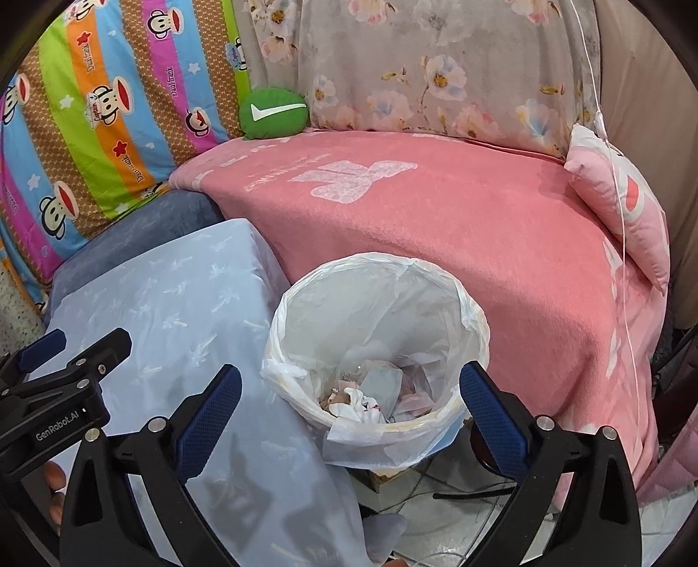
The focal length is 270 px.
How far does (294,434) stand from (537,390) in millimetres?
338

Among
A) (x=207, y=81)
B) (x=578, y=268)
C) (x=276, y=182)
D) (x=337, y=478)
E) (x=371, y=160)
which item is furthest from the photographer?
(x=207, y=81)

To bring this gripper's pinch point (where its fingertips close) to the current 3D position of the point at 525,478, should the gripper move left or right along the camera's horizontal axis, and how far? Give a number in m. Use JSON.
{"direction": "right", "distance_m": 0.042}

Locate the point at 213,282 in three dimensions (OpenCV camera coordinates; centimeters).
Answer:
(-22.2, -1.7, 39.7)

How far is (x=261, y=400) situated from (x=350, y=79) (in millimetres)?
1148

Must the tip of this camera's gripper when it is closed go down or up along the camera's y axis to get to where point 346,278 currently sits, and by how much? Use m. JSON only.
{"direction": "up", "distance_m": 0.057}

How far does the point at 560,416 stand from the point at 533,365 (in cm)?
11.6

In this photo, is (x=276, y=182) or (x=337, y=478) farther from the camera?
(x=276, y=182)

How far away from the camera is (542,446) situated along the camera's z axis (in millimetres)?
52

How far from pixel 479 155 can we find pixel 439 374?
0.614 m

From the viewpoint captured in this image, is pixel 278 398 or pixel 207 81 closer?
pixel 278 398

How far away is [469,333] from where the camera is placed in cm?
29.4

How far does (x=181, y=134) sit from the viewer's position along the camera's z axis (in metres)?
0.854

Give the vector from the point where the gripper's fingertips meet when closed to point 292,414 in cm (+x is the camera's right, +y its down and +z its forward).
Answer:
(-5.7, 7.7, 10.4)

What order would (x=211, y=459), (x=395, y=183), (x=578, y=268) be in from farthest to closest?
(x=395, y=183) > (x=578, y=268) > (x=211, y=459)

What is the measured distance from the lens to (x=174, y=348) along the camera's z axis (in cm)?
29.9

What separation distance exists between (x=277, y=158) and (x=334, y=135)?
12.86 inches

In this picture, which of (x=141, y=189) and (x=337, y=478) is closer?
(x=337, y=478)

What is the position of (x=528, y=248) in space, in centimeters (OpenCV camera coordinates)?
(25.6, -6.5, 32.7)

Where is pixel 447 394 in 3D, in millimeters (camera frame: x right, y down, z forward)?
(128, 134, 326)

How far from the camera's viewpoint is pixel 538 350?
29.1cm

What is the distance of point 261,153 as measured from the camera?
851mm

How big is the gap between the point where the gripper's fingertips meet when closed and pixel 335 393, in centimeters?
32.2

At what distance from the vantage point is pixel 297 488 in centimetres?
17.9

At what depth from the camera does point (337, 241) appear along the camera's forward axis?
17.99 inches

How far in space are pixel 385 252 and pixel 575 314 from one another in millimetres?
288

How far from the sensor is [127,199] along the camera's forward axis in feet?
2.604
